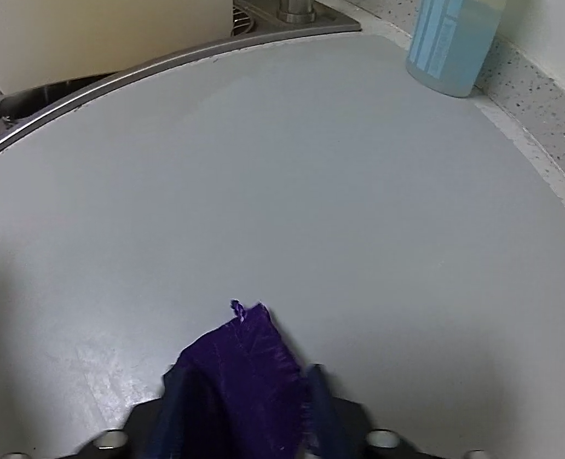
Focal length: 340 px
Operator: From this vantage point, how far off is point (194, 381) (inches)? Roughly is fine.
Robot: About 4 inches.
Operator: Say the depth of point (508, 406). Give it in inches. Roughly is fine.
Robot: About 5 inches.
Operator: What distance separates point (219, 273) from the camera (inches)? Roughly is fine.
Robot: About 6 inches.
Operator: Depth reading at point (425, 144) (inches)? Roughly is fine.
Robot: About 8 inches.
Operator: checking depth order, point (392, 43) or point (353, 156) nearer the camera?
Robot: Point (353, 156).
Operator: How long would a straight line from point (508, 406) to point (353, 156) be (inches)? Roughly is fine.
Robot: About 6 inches.
